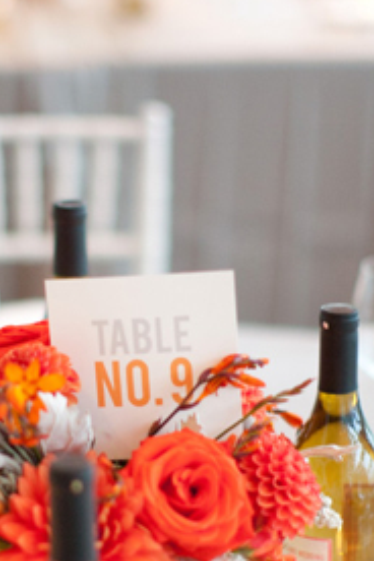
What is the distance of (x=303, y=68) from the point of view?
308 cm

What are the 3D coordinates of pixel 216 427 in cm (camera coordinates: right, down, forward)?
(2, 10, 83)

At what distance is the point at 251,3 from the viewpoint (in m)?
3.77

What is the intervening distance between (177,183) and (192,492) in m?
2.41

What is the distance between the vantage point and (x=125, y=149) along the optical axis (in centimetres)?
334

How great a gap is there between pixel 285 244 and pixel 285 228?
40 millimetres

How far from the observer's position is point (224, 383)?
81cm

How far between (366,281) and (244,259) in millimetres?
1888

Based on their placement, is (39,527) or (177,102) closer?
(39,527)

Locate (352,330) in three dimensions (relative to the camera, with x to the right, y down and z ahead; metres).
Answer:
(0.11, 0.03, 0.86)

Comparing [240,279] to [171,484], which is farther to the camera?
[240,279]

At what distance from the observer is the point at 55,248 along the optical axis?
3.45ft

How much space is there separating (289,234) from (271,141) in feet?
0.76

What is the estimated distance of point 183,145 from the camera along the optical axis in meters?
3.10

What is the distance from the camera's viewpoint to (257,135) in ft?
10.2

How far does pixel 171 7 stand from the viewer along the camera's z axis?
3.75m

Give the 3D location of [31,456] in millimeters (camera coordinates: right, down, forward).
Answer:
(-91, 102, 729)

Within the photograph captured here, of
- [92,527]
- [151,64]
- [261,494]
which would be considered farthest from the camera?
[151,64]

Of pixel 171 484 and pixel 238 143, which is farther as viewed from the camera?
pixel 238 143

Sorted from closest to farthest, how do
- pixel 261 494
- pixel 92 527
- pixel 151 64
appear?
pixel 92 527, pixel 261 494, pixel 151 64

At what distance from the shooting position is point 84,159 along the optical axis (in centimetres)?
331

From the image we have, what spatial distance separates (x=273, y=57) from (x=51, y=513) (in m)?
2.56

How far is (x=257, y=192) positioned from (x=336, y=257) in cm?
25
